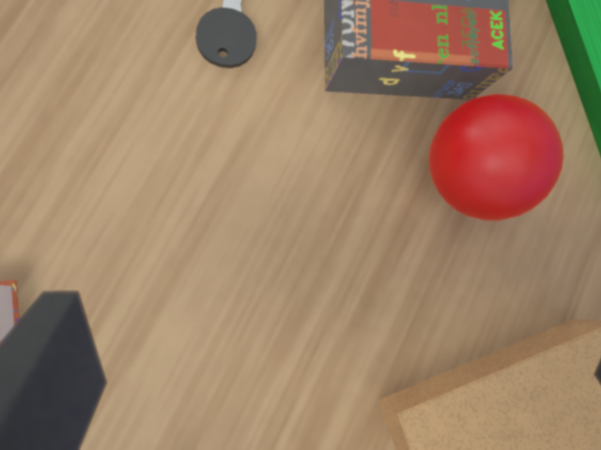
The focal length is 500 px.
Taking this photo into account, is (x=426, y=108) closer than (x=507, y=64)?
No

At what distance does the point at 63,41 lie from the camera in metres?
0.19

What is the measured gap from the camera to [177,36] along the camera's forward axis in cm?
20.0

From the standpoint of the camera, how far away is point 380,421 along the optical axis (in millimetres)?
193

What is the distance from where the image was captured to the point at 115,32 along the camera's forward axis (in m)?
0.20

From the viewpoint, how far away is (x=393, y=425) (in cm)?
18.1

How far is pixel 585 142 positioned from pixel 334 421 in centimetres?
16.4

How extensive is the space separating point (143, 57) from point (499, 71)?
0.451 ft

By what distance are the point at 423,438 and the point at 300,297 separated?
0.07m

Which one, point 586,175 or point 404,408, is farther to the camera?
point 586,175

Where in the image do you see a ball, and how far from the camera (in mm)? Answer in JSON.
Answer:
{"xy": [496, 157], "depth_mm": 166}

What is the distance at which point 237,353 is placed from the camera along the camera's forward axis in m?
0.19

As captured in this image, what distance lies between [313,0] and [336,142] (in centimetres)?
6.2

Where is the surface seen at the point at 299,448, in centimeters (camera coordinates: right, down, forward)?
(0.0, 8.4, 18.7)

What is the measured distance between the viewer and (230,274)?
19.1cm

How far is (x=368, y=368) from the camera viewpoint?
0.638 feet

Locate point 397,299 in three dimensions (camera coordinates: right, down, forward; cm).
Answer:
(3.9, 3.0, 20.0)

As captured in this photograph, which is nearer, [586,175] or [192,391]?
[192,391]

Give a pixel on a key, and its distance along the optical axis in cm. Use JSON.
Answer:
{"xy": [226, 36], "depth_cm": 19.9}
